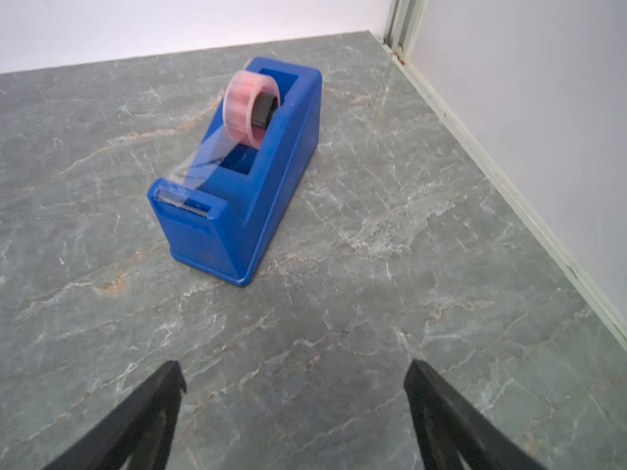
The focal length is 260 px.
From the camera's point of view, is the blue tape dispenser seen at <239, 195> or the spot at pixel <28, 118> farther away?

spot at pixel <28, 118>

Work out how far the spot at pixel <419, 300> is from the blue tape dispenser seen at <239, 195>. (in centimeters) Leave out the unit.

13.3

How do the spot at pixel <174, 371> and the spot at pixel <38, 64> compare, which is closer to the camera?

spot at pixel <174, 371>

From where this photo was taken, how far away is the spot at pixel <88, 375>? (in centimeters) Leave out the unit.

14.4

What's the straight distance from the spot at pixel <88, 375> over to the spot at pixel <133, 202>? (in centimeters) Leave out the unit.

12.2

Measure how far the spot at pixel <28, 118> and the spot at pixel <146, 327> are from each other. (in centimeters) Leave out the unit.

27.9

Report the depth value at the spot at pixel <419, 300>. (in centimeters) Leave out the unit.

18.2

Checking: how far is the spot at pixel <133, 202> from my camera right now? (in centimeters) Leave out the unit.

20.7

